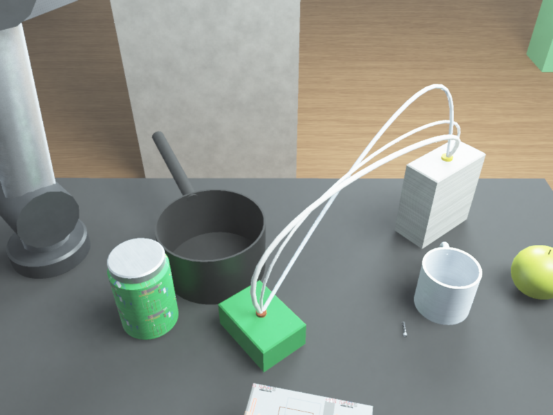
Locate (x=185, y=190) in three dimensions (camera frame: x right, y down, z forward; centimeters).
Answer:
(-15.1, -2.8, 86.9)

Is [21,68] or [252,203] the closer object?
[21,68]

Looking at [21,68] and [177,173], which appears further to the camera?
[177,173]

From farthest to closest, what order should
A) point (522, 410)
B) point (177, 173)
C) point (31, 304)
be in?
1. point (177, 173)
2. point (31, 304)
3. point (522, 410)

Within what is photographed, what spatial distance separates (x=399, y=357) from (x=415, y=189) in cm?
27.1

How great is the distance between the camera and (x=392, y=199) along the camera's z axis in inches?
39.39

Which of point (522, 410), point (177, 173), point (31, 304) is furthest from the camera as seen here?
point (177, 173)

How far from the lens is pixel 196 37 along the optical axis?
5.847ft

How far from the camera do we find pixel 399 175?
7.273 feet

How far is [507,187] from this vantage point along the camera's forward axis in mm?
1027

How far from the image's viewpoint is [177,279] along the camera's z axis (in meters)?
0.785

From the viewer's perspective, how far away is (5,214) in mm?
785

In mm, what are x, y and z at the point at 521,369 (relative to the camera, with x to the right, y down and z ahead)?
(332, 220, 711)

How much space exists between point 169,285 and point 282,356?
183mm

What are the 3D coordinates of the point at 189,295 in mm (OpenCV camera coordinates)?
(-133, 134, 798)

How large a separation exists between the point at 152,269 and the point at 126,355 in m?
0.145

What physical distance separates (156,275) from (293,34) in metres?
1.293

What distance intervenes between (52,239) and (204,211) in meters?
0.243

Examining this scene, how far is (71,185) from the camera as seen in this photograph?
1.042 metres

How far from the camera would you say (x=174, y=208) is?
853mm

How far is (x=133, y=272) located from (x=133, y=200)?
353 mm

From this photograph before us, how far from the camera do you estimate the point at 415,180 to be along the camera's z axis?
0.840m

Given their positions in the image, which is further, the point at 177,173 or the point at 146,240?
the point at 177,173
